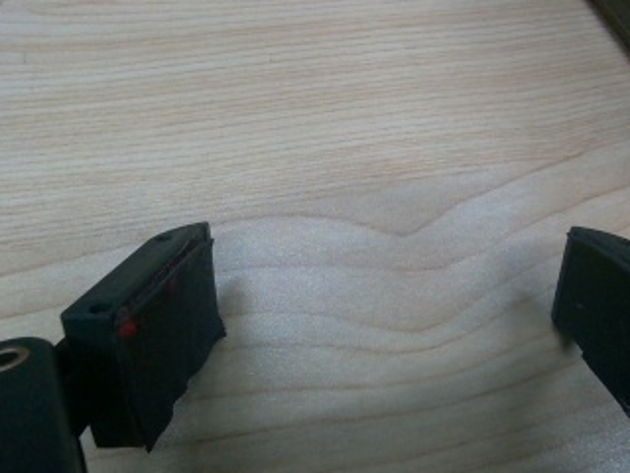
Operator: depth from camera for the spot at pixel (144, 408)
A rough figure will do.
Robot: I'd say 7 centimeters.
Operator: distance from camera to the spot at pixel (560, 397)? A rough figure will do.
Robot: I'd estimate 9 centimeters.
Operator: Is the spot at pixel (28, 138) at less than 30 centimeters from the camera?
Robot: Yes.
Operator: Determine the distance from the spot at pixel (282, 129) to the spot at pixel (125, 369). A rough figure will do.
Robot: About 8 centimeters apart.
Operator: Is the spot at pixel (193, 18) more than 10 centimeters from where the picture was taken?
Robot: Yes.
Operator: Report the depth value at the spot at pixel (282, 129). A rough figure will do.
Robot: The camera is 13 centimeters from the spot at pixel (282, 129).
